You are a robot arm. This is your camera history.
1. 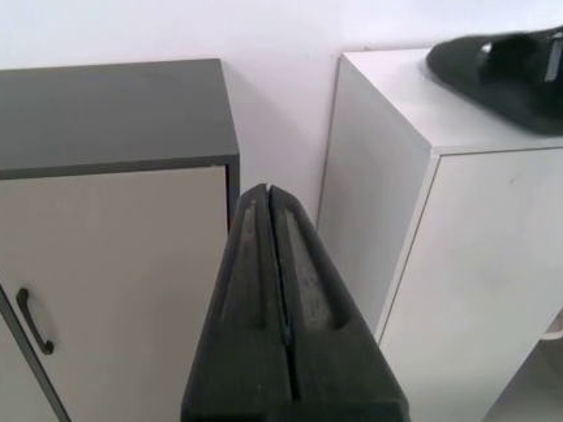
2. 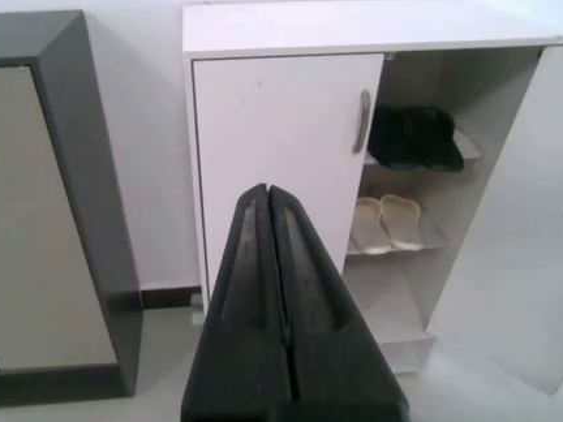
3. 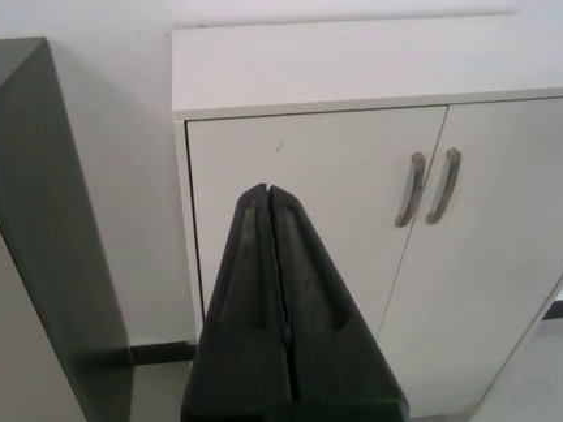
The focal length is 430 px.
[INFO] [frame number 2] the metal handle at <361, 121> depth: 529 mm
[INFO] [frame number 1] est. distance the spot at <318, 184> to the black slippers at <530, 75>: 319 mm
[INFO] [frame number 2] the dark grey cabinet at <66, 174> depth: 487 mm
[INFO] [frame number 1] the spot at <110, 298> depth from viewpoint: 373 mm
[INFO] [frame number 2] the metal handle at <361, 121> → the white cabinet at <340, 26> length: 117 mm
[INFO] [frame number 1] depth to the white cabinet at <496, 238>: 422 mm
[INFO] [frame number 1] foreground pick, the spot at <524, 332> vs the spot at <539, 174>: The spot at <539, 174>
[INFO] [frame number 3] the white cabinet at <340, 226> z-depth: 419 mm
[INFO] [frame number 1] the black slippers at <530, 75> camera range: 381 mm
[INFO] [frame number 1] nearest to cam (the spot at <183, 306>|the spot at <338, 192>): The spot at <183, 306>
